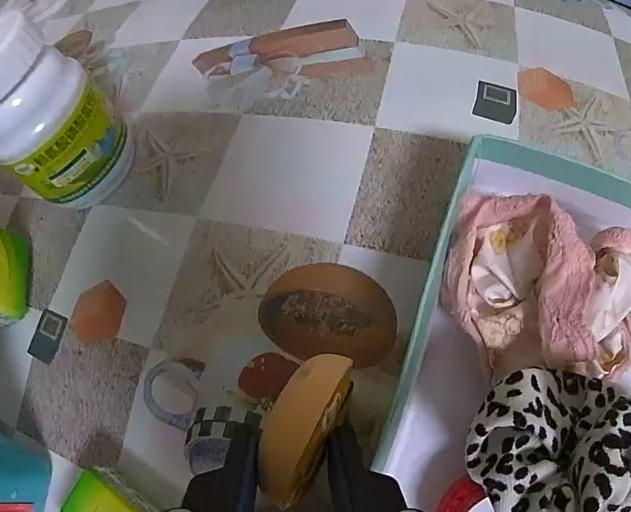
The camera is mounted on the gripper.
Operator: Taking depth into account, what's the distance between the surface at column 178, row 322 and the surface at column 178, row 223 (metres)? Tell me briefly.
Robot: Roughly 0.047 meters in a straight line.
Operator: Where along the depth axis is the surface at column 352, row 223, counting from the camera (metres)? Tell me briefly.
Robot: That's 0.176 meters.
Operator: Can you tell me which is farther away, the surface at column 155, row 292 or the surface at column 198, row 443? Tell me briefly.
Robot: That would be the surface at column 155, row 292.
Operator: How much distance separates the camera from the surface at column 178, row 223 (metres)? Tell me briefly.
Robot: 0.190 meters or so.
